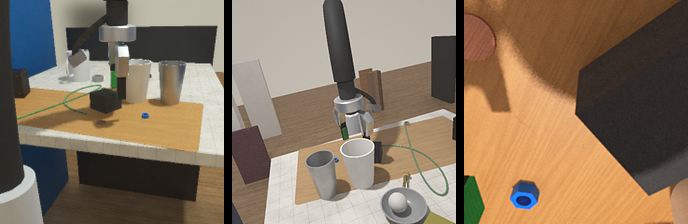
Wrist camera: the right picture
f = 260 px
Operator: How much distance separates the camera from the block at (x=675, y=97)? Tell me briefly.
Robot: The block at (x=675, y=97) has a depth from the camera of 9.3 cm.
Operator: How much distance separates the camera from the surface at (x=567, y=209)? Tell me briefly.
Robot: The surface at (x=567, y=209) has a depth from the camera of 19.5 cm.
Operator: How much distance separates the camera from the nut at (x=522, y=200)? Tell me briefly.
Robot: The nut at (x=522, y=200) has a depth from the camera of 18.5 cm.
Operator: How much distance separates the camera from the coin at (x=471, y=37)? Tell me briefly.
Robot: The coin at (x=471, y=37) has a depth from the camera of 12.9 cm.
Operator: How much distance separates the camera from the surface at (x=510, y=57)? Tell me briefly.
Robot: The surface at (x=510, y=57) has a depth from the camera of 13.6 cm.
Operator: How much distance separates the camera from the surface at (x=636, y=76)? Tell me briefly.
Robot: The surface at (x=636, y=76) has a depth from the camera of 9.1 cm.
